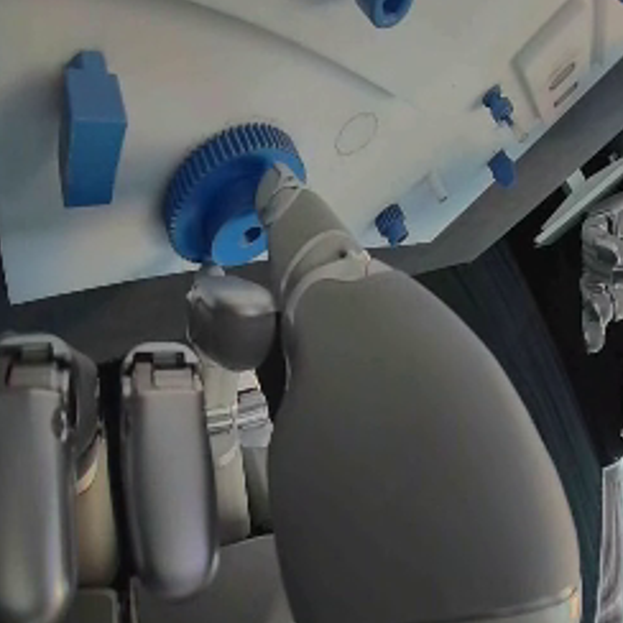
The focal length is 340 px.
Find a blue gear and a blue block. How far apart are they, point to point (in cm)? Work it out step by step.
Blue gear: at (223, 195), depth ≈ 11.6 cm
Blue block: at (90, 131), depth ≈ 5.7 cm
Gap in the image plane ≈ 1.6 cm
Depth gap = 11.6 - 5.7 = 5.9 cm
Distance = √(gap in the image plane² + depth gap²) = √(1.6² + 5.9²) = 6.1 cm
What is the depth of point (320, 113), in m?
0.126
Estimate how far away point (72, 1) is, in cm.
5.0
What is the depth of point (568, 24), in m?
0.124
